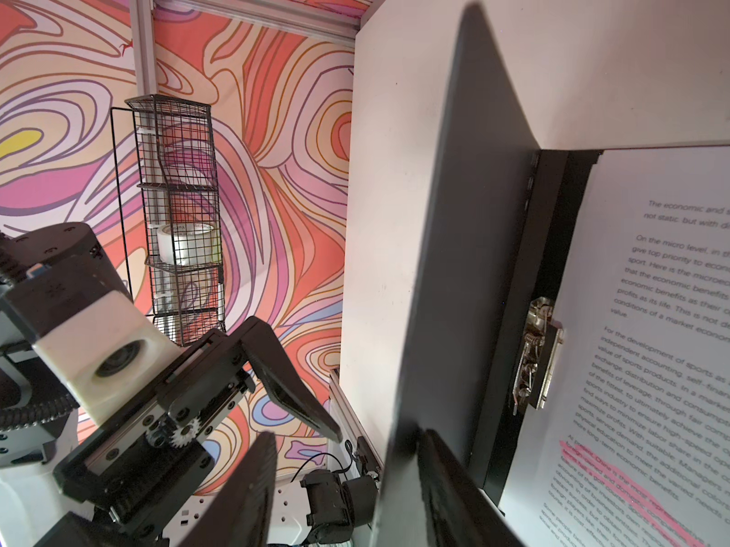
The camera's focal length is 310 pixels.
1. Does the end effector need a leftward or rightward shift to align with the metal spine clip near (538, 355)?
Right
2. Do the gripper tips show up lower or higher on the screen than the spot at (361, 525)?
Higher
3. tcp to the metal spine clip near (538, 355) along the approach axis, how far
5.2 inches
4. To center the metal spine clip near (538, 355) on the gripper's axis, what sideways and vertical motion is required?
Right: 6.3 inches, then down: 3.3 inches
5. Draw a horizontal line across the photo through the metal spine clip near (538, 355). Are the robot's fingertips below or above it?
Below
